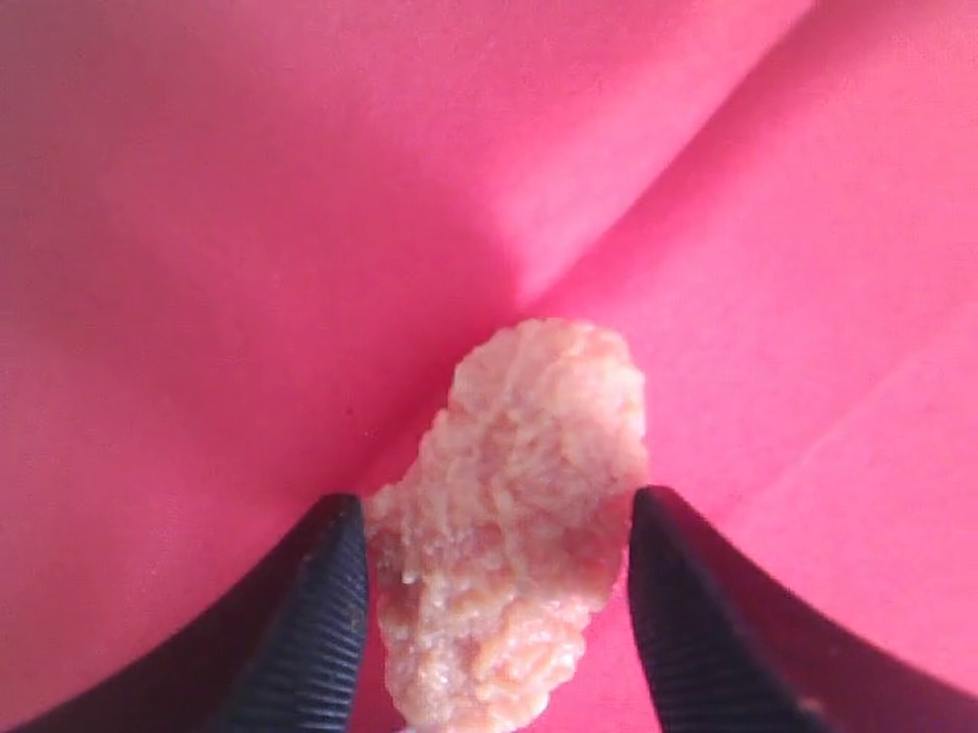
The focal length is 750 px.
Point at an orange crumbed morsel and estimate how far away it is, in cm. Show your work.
Pixel: (497, 541)
Edge pixels: (379, 492), (621, 561)
Span in the image = sqrt((621 - 379)**2 + (561 - 492)**2) = 252 px
Physical span ~ 4.0 cm
Distance = focal length * physical span / span in the image = 750 * 4.0 / 252 = 11.9 cm
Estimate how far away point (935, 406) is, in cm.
14.2
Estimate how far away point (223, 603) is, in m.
0.085
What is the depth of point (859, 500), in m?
0.144
